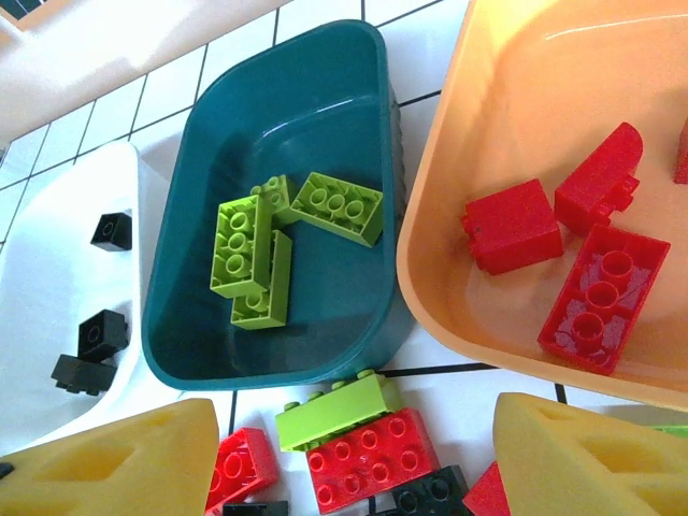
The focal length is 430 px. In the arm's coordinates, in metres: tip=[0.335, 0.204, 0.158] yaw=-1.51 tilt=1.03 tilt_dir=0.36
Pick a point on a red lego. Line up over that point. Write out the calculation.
Red lego: at (510, 225)
Spot straight below the gripper: (484, 457)
Offset right in the picture ≈ 0.036 m
Offset up in the picture ≈ 0.102 m
Picture right, in the arm's axes = (cos(yaw), sin(yaw)) = (cos(-1.51), sin(-1.51)) = (0.061, -0.998)
Picture up, in the arm's axes = (-sin(yaw), cos(yaw)) = (0.998, 0.061)
Move = offset right × picture right + offset up × picture up = 0.036 × (0.061, -0.998) + 0.102 × (0.998, 0.061) = (0.104, -0.030) m
New position = tip + move = (0.335, 0.204) + (0.104, -0.030) = (0.439, 0.174) m
Length of the move = √(0.104² + (-0.030)²) = 0.108 m
Already lined up (within 0.02 m)? 0.108 ≥ 0.02, so no
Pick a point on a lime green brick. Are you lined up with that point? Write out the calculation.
Lime green brick: at (345, 209)
Spot straight below the gripper: (484, 457)
Offset right in the picture ≈ -0.057 m
Offset up in the picture ≈ 0.147 m
Picture right, in the arm's axes = (cos(yaw), sin(yaw)) = (cos(-1.51), sin(-1.51)) = (0.061, -0.998)
Picture up, in the arm's axes = (-sin(yaw), cos(yaw)) = (0.998, 0.061)
Move = offset right × picture right + offset up × picture up = -0.057 × (0.061, -0.998) + 0.147 × (0.998, 0.061) = (0.143, 0.066) m
New position = tip + move = (0.335, 0.204) + (0.143, 0.066) = (0.478, 0.270) m
Length of the move = √(0.143² + 0.066²) = 0.157 m
Lined up (within 0.02 m)? 0.157 ≥ 0.02, so no
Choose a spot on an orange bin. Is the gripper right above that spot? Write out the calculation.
Orange bin: at (548, 74)
Spot straight below the gripper: (484, 457)
Offset right in the picture ≈ 0.079 m
Offset up in the picture ≈ 0.218 m
Picture right, in the arm's axes = (cos(yaw), sin(yaw)) = (cos(-1.51), sin(-1.51)) = (0.061, -0.998)
Picture up, in the arm's axes = (-sin(yaw), cos(yaw)) = (0.998, 0.061)
Move = offset right × picture right + offset up × picture up = 0.079 × (0.061, -0.998) + 0.218 × (0.998, 0.061) = (0.222, -0.066) m
New position = tip + move = (0.335, 0.204) + (0.222, -0.066) = (0.557, 0.138) m
Length of the move = √(0.222² + (-0.066)²) = 0.232 m
Lined up (within 0.02 m)? 0.232 ≥ 0.02, so no
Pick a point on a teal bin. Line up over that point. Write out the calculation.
Teal bin: at (309, 106)
Spot straight below the gripper: (484, 457)
Offset right in the picture ≈ -0.092 m
Offset up in the picture ≈ 0.264 m
Picture right, in the arm's axes = (cos(yaw), sin(yaw)) = (cos(-1.51), sin(-1.51)) = (0.061, -0.998)
Picture up, in the arm's axes = (-sin(yaw), cos(yaw)) = (0.998, 0.061)
Move = offset right × picture right + offset up × picture up = -0.092 × (0.061, -0.998) + 0.264 × (0.998, 0.061) = (0.258, 0.108) m
New position = tip + move = (0.335, 0.204) + (0.258, 0.108) = (0.593, 0.312) m
Length of the move = √(0.258² + 0.108²) = 0.280 m
Already lined up (within 0.02 m)? 0.280 ≥ 0.02, so no
